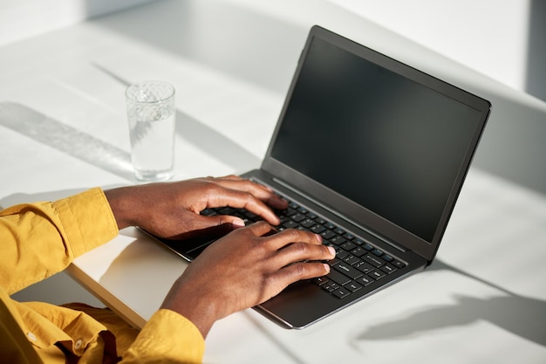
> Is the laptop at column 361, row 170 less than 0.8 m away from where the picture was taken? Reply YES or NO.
NO.
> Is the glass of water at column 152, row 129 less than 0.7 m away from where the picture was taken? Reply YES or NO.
NO.
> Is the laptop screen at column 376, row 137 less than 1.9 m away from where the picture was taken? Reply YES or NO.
YES.
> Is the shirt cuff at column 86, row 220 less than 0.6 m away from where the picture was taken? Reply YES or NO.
NO.
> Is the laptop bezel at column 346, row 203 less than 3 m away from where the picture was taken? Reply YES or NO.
YES.
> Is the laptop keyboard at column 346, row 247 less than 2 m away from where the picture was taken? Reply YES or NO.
YES.
